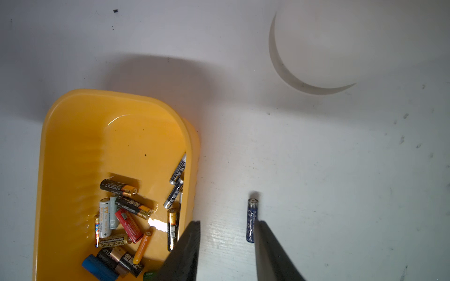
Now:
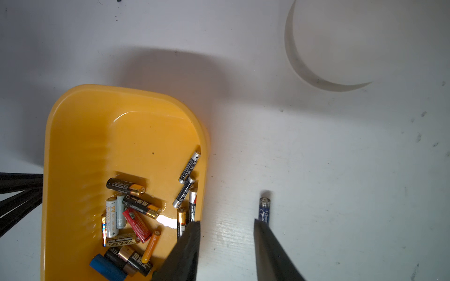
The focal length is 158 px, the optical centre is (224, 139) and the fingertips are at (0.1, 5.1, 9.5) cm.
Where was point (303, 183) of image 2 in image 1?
[291, 184]
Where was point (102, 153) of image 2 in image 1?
[96, 155]
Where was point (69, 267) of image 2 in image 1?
[61, 267]
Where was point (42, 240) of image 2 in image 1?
[35, 239]
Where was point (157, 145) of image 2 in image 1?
[149, 147]
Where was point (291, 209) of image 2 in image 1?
[280, 210]
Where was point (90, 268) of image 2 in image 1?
[82, 269]
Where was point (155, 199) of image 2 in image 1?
[147, 200]
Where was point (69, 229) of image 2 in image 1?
[62, 229]
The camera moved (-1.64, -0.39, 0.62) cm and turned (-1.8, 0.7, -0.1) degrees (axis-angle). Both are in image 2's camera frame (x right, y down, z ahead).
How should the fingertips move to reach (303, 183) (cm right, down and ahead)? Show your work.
Same point in image 1: (291, 184)
Lens distortion: small
Corrected for the turn = (291, 184) rotated by (1.8, -0.7, 0.1) degrees = (288, 179)
Shift in x = 288 - 303 = -15 px
Pixels from centre = 288 - 224 = 64 px
Depth = (focal length * move right - pixels from centre * move ahead) / shift = (158 * (-1.64) - 64 * 0.62) / (-15) = (-259.12 - 39.68) / (-15) = -298.8 / (-15) = 19.9 cm
Right of the camera: about 10.0 cm
Down from the camera: about 5.2 cm
From the fingertips = (right, down, depth) - fingertips = (10.0, 5.2, 19.9) - (0.1, 5.1, 9.5) = (9.9, 0.1, 10.4) cm
Would the fingertips close on that exact spot? no
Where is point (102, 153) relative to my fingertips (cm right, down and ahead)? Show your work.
Same point in image 1: (96, 155)
Lens distortion: small
Corrected for the turn = (96, 155) rotated by (1.8, -0.7, 0.1) degrees = (93, 150)
Shift in x = 93 - 102 = -9 px, too small to triangulate
Depth: about 21.1 cm
Right of the camera: about -16.4 cm
Down from the camera: about 1.7 cm
From the fingertips = (right, down, depth) - fingertips = (-16.4, 1.7, 21.1) - (0.1, 5.1, 9.5) = (-16.5, -3.4, 11.6) cm
Would the fingertips close on that exact spot? no
